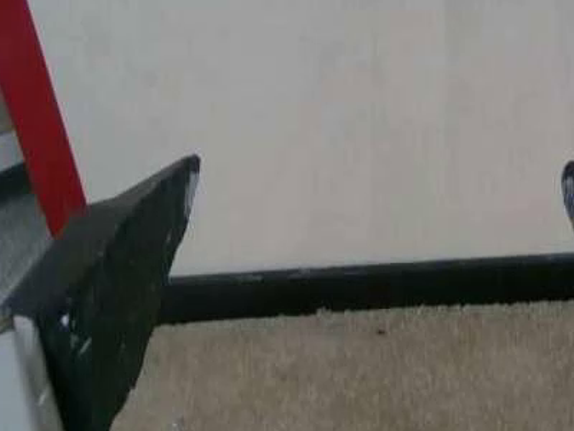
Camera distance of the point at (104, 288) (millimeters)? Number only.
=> 89
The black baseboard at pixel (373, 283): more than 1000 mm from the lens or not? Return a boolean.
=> False
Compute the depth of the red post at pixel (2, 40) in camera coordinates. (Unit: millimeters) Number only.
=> 642
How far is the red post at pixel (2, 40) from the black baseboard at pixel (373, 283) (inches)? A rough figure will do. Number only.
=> 21
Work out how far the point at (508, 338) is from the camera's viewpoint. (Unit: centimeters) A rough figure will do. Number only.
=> 53
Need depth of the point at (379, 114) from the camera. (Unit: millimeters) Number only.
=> 479
